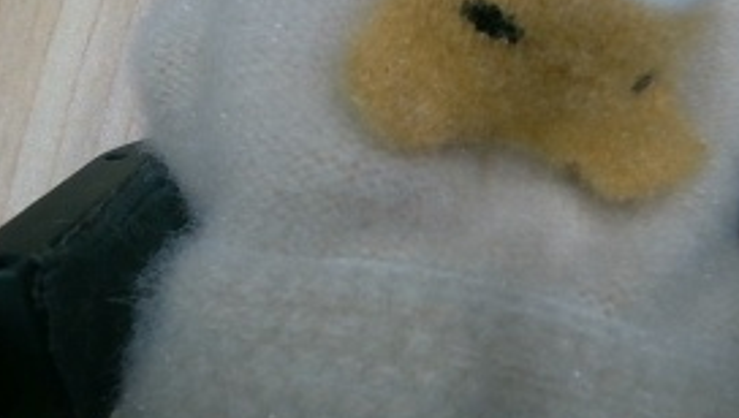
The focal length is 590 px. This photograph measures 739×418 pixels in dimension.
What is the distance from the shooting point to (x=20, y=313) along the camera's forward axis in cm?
6.2

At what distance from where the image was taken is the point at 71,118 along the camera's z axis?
4.33 inches

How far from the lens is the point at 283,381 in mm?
66

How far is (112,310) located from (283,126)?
2.9cm

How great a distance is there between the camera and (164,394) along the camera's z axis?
6.9 centimetres

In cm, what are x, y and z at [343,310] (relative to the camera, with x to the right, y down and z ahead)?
(-0.3, 1.1, 6.6)

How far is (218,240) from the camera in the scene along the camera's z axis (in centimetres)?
7.2

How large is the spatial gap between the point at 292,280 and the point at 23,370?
28mm

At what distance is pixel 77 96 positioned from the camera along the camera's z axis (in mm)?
111

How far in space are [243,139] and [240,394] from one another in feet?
0.096

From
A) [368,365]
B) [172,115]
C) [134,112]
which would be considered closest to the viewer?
[368,365]

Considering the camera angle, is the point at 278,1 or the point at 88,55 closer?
the point at 278,1

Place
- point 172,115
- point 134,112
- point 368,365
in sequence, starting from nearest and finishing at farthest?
1. point 368,365
2. point 172,115
3. point 134,112

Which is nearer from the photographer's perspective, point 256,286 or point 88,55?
point 256,286

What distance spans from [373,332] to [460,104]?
2.8cm

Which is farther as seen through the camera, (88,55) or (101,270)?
(88,55)

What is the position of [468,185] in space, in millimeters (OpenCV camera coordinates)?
(12, -3, 72)

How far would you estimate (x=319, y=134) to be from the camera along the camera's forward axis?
70 mm

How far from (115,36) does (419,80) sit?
0.072m

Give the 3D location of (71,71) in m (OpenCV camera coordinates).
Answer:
(-0.055, -0.025, 0.113)

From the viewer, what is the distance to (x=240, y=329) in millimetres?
67

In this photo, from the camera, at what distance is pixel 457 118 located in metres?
0.070
